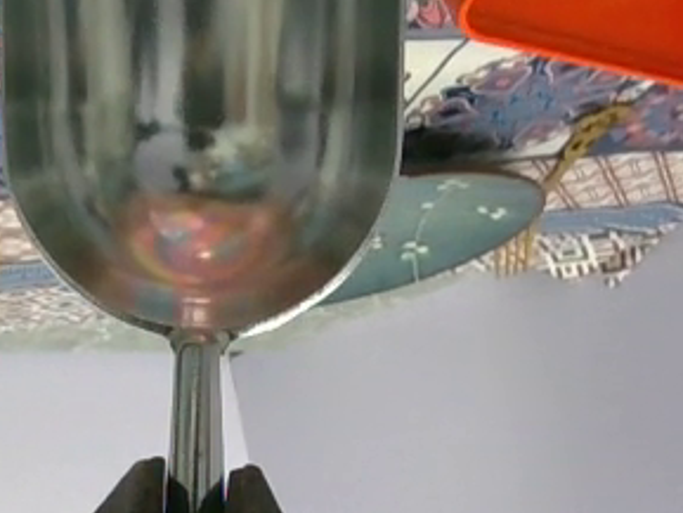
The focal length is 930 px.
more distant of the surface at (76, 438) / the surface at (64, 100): the surface at (76, 438)
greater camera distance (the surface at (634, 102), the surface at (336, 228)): the surface at (634, 102)
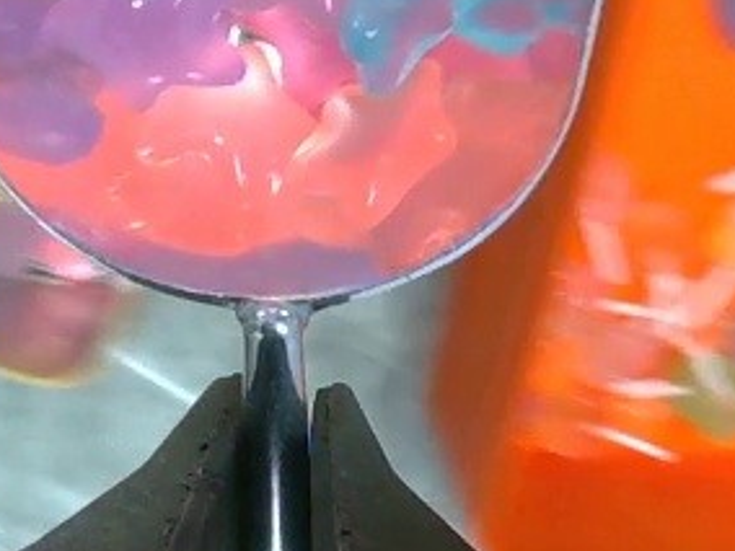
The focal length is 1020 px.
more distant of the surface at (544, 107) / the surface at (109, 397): the surface at (109, 397)
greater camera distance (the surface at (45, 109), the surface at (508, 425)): the surface at (508, 425)
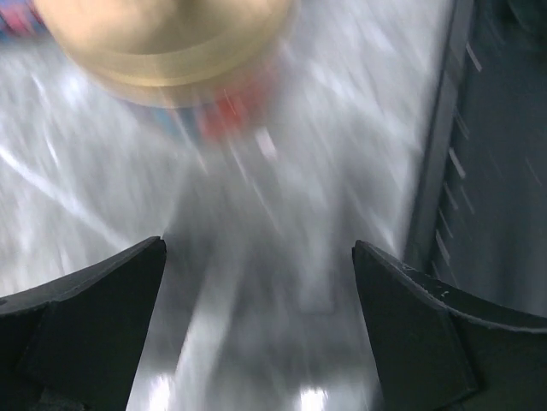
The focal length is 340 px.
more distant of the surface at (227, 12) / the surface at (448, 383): the surface at (227, 12)
